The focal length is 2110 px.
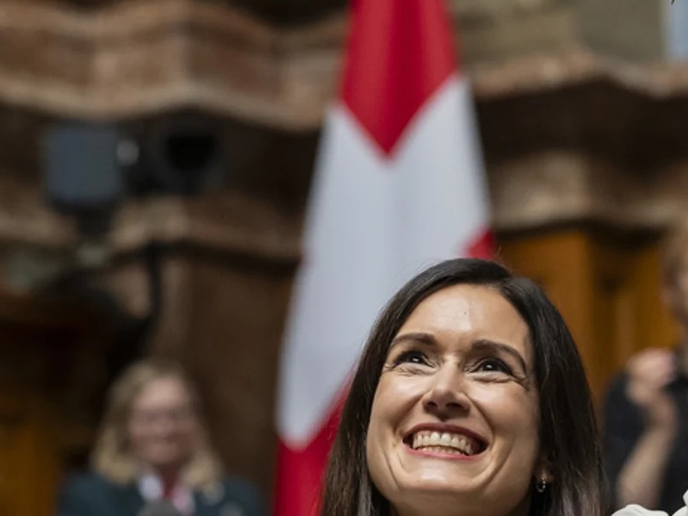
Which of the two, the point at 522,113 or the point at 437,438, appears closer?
the point at 437,438

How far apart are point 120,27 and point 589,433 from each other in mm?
4536

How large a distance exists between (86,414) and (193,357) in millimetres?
368

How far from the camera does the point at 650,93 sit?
6206 mm

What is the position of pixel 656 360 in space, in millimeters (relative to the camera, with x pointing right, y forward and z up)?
(584, 3956, -192)

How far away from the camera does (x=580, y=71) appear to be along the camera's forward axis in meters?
6.08

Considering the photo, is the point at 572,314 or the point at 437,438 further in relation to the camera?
the point at 572,314

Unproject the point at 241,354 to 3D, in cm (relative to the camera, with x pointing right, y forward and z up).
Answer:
(-31, 645, -30)

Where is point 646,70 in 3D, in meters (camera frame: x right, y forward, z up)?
(0.89, 6.28, 0.56)

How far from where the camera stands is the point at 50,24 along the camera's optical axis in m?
6.45

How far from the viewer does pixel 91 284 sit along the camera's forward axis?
20.7ft

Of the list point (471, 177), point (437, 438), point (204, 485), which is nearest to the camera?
point (437, 438)

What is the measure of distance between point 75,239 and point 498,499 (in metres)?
4.49

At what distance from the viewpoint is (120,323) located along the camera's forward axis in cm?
622

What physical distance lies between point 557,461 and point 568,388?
77 millimetres

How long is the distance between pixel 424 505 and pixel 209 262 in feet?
14.3

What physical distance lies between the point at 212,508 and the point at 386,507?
2.30m

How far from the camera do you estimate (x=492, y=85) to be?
6265mm

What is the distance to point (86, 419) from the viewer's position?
6294 millimetres

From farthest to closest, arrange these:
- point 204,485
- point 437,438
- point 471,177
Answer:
point 471,177 → point 204,485 → point 437,438

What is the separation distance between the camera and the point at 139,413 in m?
4.45

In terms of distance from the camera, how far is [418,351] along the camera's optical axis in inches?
84.0

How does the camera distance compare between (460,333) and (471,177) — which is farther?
(471,177)
